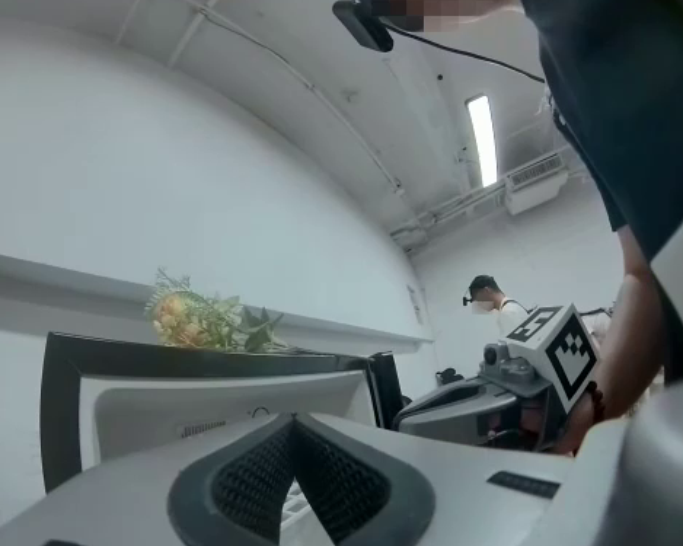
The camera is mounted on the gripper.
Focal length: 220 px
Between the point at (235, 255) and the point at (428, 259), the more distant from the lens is the point at (428, 259).
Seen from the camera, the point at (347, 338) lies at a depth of 1.42 m.
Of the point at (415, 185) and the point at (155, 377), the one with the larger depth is the point at (415, 185).
